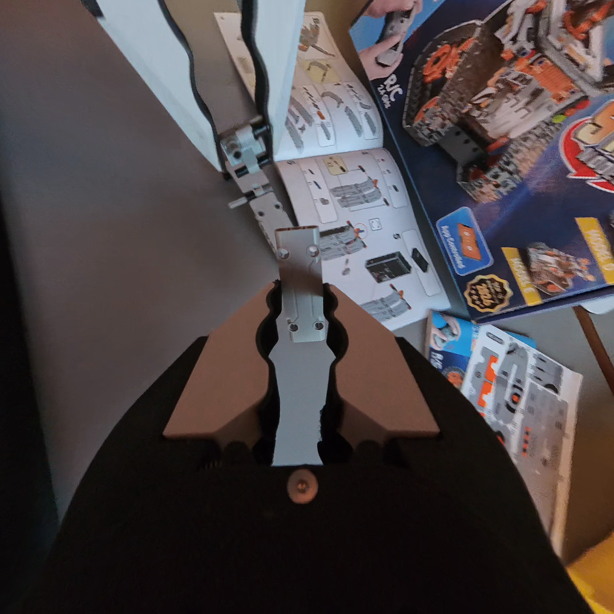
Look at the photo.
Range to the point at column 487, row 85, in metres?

I'd say 0.197 m.

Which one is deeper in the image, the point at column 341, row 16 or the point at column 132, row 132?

Looks like the point at column 341, row 16.

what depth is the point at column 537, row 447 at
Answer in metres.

That's 0.246 m.

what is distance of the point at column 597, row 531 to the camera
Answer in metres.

Maybe 0.245 m.

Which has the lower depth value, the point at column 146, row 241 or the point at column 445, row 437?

The point at column 445, row 437 is nearer the lens.

